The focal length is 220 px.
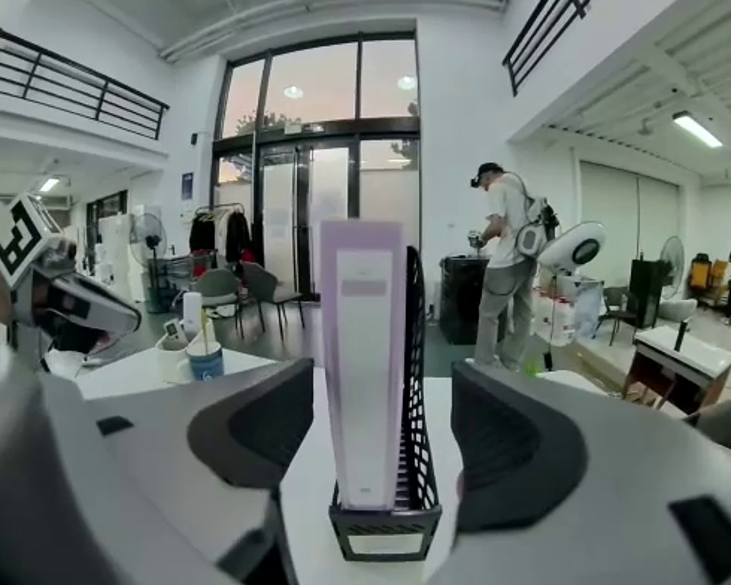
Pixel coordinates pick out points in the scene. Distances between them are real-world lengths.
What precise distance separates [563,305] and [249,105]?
220.68 inches

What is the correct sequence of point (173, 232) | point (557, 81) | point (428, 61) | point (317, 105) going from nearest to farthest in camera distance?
point (557, 81), point (428, 61), point (317, 105), point (173, 232)

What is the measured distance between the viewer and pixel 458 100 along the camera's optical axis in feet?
7.352

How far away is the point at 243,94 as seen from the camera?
9.699 ft

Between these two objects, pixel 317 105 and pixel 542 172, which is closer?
pixel 542 172

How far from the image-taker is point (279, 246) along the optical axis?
137.79 inches

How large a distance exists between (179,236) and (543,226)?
5.068 meters

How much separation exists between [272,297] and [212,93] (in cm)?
411.9

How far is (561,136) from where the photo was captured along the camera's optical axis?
2.058 meters

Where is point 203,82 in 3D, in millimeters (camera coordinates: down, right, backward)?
(-3765, -3204, -2632)

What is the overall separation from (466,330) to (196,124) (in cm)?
533.9

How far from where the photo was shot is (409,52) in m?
2.355

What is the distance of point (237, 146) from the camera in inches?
122.96

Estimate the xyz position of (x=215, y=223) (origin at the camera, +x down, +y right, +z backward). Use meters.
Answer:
(-0.976, -2.300, -2.996)

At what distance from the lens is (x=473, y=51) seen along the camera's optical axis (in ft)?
6.378

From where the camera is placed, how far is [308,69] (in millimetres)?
2686

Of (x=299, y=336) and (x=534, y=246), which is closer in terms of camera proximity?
(x=534, y=246)
